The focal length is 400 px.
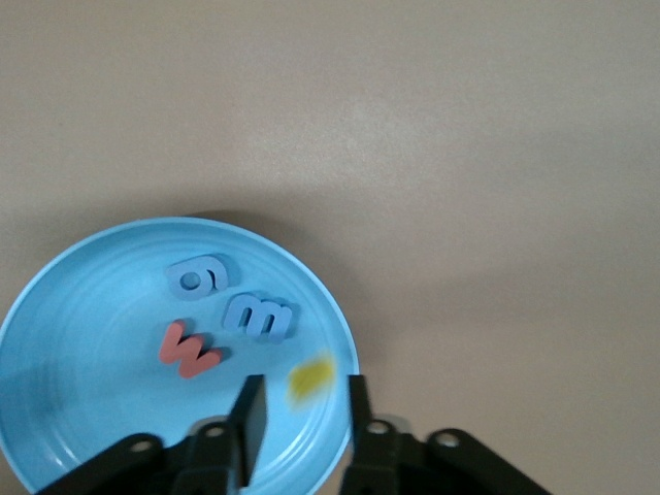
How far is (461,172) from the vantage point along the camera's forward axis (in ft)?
0.805

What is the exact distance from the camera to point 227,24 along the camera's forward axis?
219 mm

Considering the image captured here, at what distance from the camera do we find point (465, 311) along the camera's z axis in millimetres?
259

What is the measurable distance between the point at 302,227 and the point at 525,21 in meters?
0.181

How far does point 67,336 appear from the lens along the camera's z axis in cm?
22.5

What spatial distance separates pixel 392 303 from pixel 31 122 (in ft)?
0.751

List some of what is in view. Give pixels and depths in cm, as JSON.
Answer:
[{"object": "red letter", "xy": [187, 351], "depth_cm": 23.1}, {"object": "blurred yellow letter", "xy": [312, 376], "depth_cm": 24.6}, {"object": "blue plate", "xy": [83, 414], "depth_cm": 23.3}]

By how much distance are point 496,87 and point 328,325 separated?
175mm

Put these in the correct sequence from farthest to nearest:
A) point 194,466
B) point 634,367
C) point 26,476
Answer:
point 634,367 → point 26,476 → point 194,466

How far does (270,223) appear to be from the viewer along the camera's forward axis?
0.237 meters

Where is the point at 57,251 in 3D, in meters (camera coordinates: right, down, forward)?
(-0.156, 0.001, 0.225)

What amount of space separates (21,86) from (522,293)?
0.317 metres

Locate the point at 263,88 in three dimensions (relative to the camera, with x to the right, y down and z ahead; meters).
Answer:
(-0.039, -0.091, 0.226)

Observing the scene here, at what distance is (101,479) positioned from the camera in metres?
0.095

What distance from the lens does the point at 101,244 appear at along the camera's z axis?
207 millimetres

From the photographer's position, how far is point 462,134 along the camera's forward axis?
24.2cm

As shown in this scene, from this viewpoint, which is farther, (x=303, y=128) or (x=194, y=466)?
(x=303, y=128)

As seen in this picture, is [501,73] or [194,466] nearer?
[194,466]
